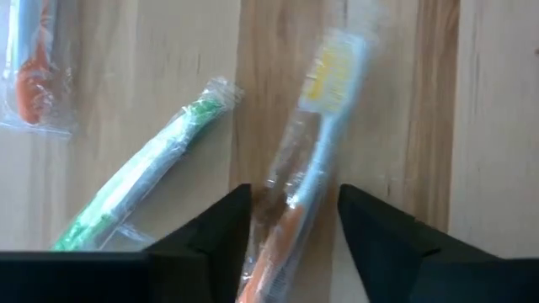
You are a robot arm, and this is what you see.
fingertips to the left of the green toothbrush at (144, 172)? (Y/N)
N.
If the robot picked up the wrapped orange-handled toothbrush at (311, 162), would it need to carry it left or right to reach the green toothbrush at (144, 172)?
Left.
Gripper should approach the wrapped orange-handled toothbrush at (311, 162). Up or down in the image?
Up.
